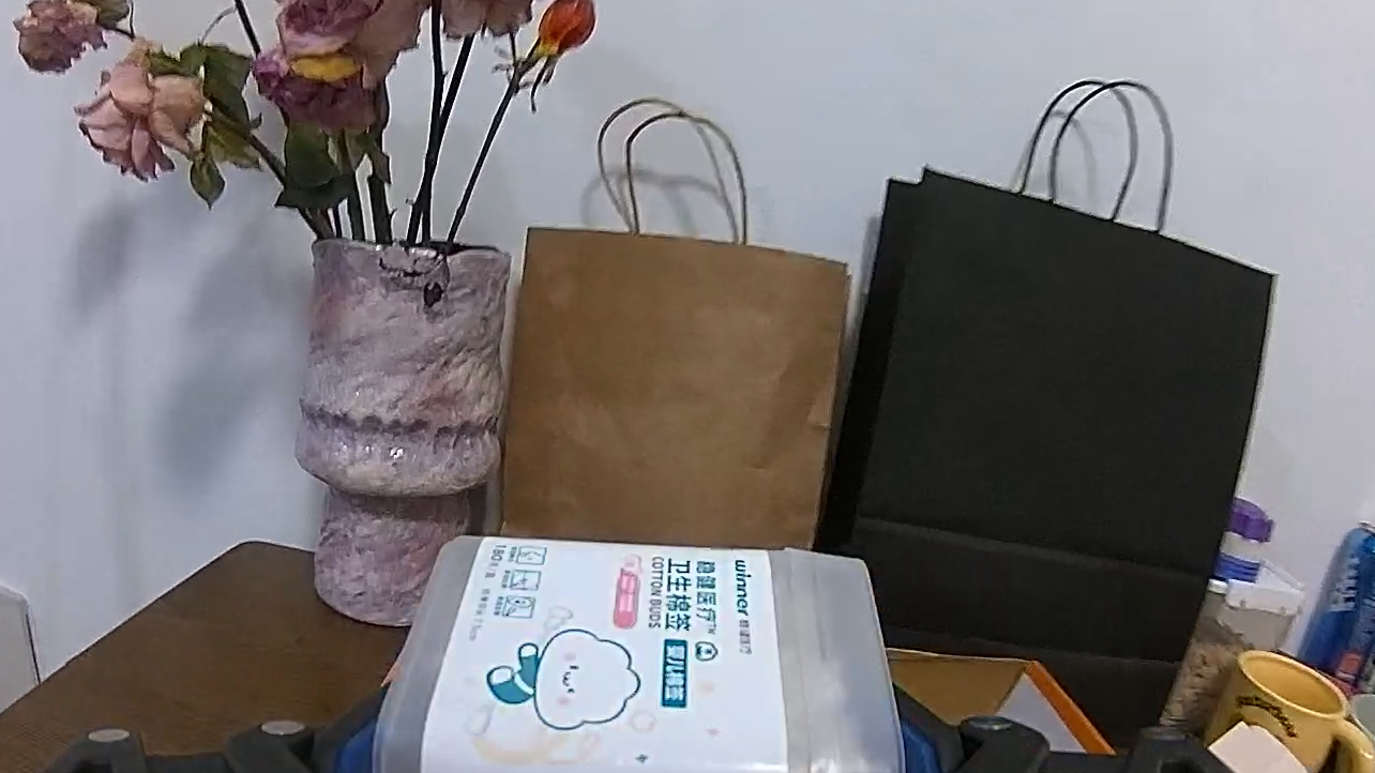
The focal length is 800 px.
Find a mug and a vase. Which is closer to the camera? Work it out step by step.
Mug: pixel (1300, 722), depth ~ 35.7 cm
Vase: pixel (403, 374), depth ~ 43.9 cm
Compare the depths: 35.7 < 43.9
Closer to the camera: mug
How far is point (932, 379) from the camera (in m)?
0.422
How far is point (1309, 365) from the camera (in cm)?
48.2
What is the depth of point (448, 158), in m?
0.521
